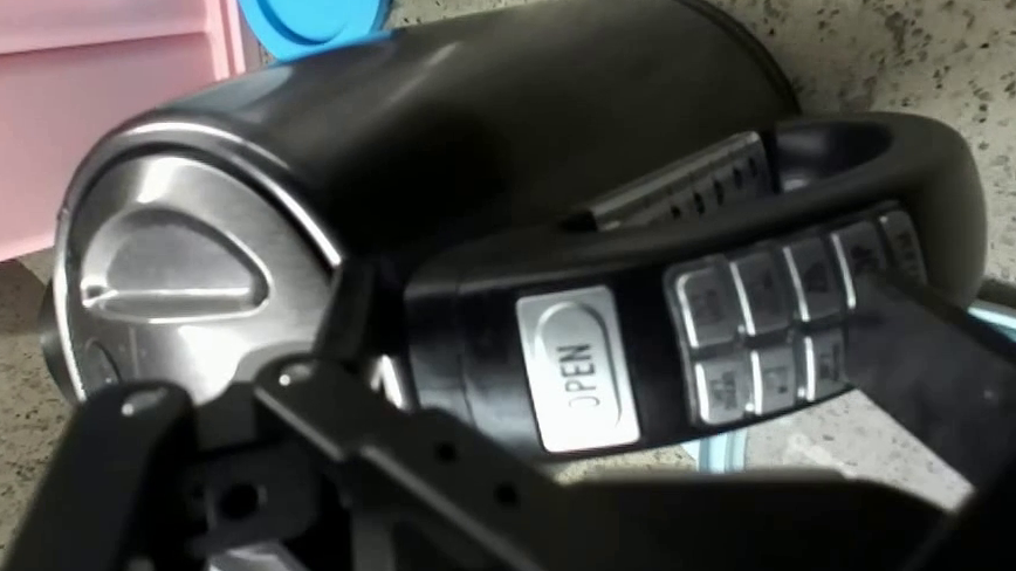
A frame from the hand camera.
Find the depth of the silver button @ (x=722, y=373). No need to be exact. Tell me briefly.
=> Roughly 156 mm.
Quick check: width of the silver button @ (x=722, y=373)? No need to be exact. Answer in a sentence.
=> My estimate is 11 mm.
